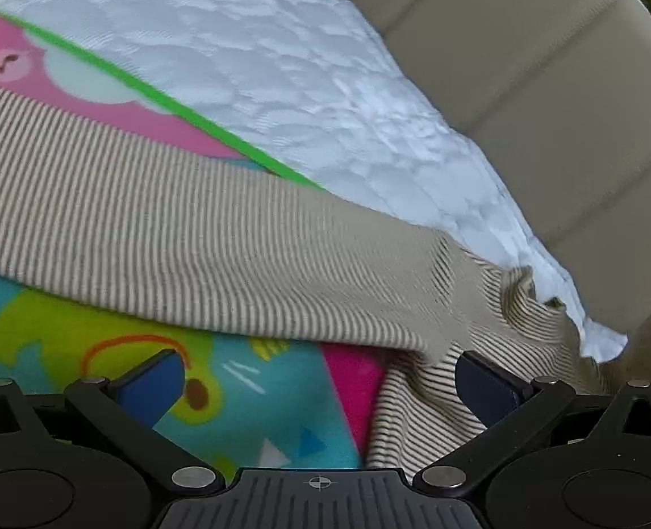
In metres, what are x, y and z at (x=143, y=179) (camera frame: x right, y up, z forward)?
(-0.087, 0.040, 0.188)

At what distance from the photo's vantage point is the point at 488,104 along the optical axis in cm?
50.1

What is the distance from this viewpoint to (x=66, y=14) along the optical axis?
22.3 cm

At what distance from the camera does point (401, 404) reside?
8.53 inches

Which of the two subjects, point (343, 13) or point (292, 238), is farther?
point (343, 13)

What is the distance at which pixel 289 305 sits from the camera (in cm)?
18.8

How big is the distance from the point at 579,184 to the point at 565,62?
0.518 ft

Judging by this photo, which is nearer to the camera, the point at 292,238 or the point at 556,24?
the point at 292,238

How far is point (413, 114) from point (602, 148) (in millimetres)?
249

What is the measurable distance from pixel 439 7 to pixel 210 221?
0.482 m

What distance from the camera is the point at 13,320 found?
0.429 ft

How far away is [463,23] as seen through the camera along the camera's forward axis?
1.573ft

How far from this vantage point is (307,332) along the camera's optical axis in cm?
18.7

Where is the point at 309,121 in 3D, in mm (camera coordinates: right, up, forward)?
(-13, 114, 327)

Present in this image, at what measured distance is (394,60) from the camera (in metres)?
0.545

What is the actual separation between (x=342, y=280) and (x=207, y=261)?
7.3cm

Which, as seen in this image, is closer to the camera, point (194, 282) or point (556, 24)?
point (194, 282)
